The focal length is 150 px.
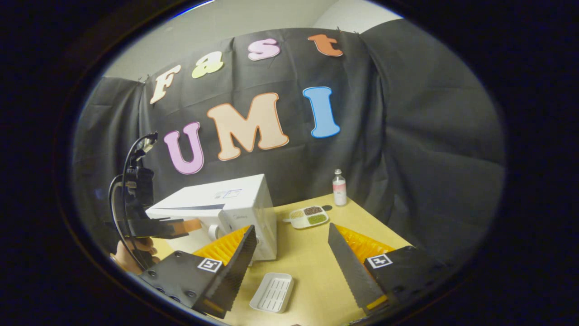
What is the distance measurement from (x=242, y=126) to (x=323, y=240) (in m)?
0.644

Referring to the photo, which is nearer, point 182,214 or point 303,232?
point 182,214

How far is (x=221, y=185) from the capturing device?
19.42 inches

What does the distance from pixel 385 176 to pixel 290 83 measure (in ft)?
2.723

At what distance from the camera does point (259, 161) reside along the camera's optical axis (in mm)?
687

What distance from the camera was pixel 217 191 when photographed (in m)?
0.429

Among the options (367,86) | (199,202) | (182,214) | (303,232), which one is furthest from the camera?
(367,86)

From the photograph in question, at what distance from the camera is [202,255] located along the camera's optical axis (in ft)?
0.243

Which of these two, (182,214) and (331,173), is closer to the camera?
(182,214)

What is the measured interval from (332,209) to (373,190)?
398 millimetres

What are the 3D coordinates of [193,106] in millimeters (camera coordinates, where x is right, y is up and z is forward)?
(-527, 379, 588)

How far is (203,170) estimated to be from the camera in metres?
0.683

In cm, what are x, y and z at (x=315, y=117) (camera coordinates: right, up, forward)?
(12.6, 27.8, 66.3)

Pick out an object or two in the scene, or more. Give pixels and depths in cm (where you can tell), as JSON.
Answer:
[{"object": "ridged white tray", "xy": [272, 292]}, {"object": "table", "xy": [312, 262], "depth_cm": 33.8}, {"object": "small bottle", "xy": [339, 187], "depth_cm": 60.7}, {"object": "microwave", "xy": [235, 213], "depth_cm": 30.5}]

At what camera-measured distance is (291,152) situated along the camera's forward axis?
695 millimetres

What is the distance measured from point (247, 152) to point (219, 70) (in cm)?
56.8

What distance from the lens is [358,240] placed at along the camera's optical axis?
0.100 meters

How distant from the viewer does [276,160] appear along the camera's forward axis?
0.695 meters
